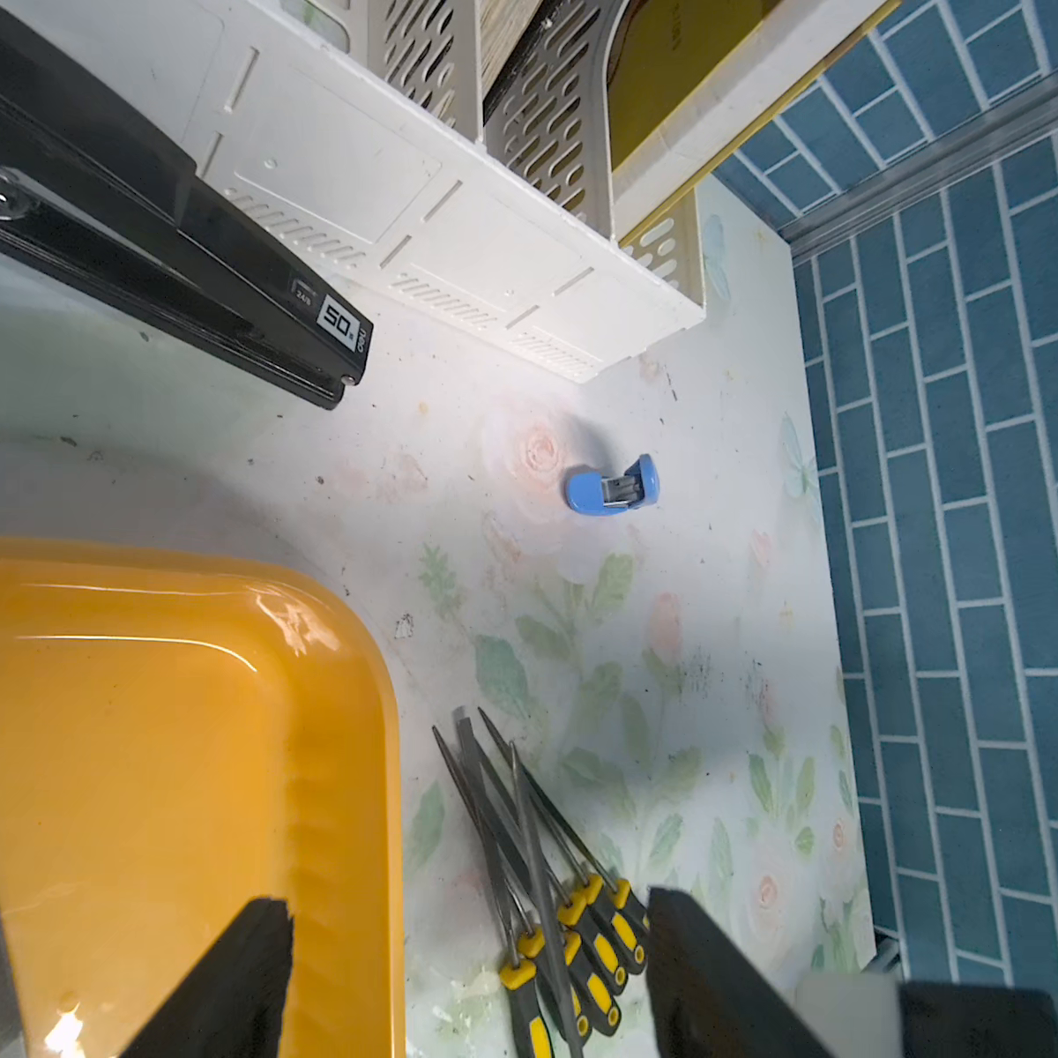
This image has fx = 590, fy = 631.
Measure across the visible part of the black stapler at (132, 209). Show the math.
Physical span ≈ 6.1 cm
Edges: (75, 287), (179, 147)
Span in pixels = √((179 - 75)² + (287 - 147)²) = 174 px
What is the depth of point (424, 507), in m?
0.299
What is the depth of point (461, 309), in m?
0.313
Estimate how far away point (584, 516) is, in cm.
38.2
